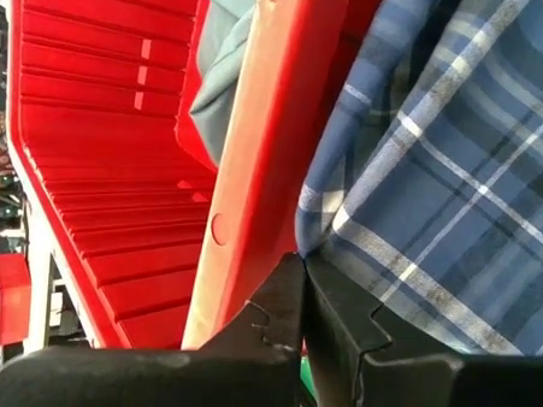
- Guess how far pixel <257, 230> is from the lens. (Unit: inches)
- Approx. 4.2 in.
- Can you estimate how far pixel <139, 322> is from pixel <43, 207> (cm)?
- Approx. 15.4 cm.
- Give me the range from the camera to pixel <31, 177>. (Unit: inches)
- Approx. 13.8 in.
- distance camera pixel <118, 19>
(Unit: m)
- Approx. 0.433 m.
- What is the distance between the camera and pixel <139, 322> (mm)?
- Approx. 224 mm.
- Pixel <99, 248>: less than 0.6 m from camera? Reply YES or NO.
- YES.
